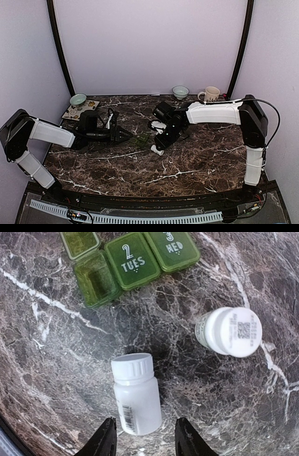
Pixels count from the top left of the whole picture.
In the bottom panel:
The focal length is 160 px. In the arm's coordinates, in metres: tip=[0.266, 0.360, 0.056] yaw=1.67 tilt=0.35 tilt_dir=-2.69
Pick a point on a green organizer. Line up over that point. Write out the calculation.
Green organizer: at (126, 260)
Spot straight below the gripper: (147, 417)
Gap right in the picture ≈ -0.013 m
Gap up in the picture ≈ 0.107 m
Picture right, in the arm's axes = (cos(yaw), sin(yaw)) = (cos(1.67), sin(1.67)) = (-0.099, 0.995)
Picture up, in the arm's axes = (-sin(yaw), cos(yaw)) = (-0.995, -0.099)
Move = gap right * picture right + gap up * picture up = -0.013 * (-0.099, 0.995) + 0.107 * (-0.995, -0.099) = (-0.105, -0.024) m
Target = tip + move = (0.266, 0.360) + (-0.105, -0.024) = (0.161, 0.336) m
Distance to move = sqrt((-0.105)^2 + (-0.024)^2) = 0.108 m
Already lined up (within 0.02 m)? 0.108 >= 0.02, so no
